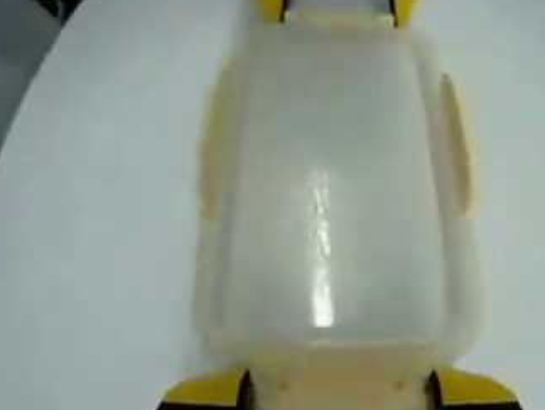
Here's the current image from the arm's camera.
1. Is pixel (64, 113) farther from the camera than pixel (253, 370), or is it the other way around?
It's pixel (64, 113).
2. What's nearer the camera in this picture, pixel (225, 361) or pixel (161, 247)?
Pixel (225, 361) is closer.
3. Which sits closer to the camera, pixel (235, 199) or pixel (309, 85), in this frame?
That would be pixel (235, 199).
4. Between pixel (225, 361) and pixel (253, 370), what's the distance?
Roughly 1.3 centimeters.
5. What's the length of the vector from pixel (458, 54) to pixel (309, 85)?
Just about 9.5 centimeters.
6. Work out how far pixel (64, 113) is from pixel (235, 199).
It comes to 13.6 centimeters.
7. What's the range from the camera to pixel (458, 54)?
Looks like 18.0 centimeters.
